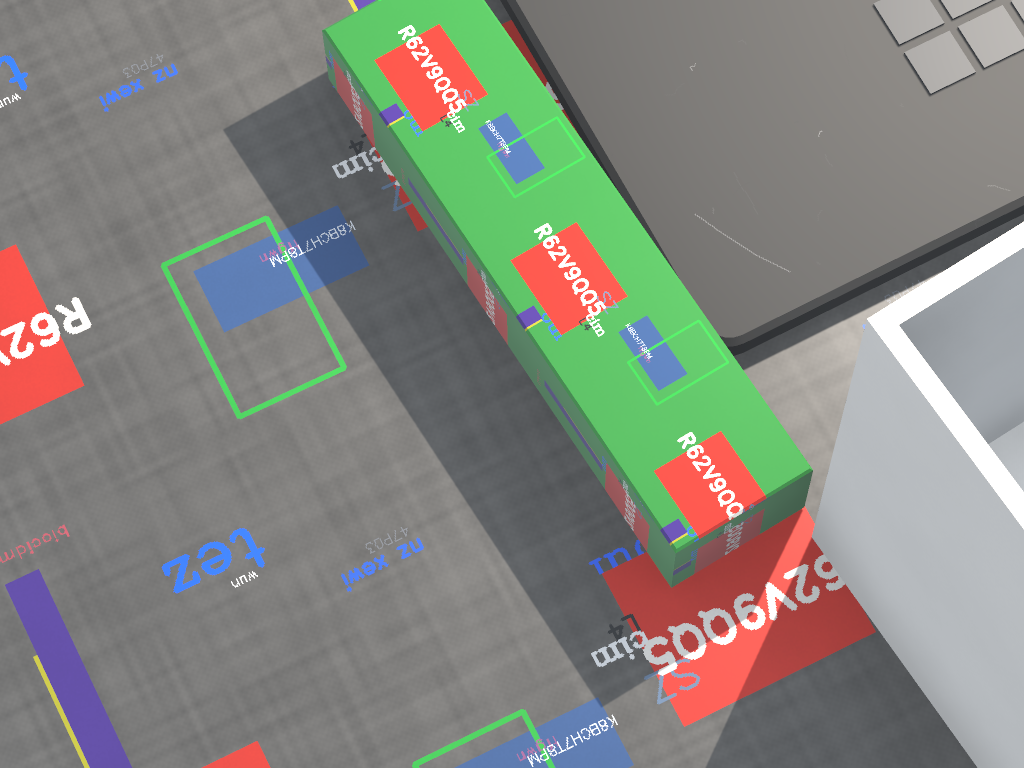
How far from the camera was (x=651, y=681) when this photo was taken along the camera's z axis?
916 mm

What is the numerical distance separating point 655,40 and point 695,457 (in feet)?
0.480

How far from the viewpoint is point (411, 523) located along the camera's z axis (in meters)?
0.934

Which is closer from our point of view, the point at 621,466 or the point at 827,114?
the point at 621,466

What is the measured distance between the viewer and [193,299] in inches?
37.81

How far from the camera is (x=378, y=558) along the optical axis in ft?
3.053

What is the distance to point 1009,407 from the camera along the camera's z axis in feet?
3.000

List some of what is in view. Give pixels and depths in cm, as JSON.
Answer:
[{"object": "box", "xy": [569, 278], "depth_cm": 92.5}]

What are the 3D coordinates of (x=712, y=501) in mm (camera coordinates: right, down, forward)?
(57, 33, 900)

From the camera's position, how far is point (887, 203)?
0.957 m

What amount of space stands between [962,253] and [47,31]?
29.3cm

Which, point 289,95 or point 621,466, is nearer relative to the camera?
point 621,466

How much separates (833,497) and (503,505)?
105 mm

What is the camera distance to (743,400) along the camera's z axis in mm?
910

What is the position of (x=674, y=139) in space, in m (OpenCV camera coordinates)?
(0.049, -0.074, 0.965)

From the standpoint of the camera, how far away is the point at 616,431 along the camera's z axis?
2.977 feet

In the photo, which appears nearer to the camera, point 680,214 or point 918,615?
point 918,615

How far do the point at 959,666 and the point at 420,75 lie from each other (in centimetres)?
24.1
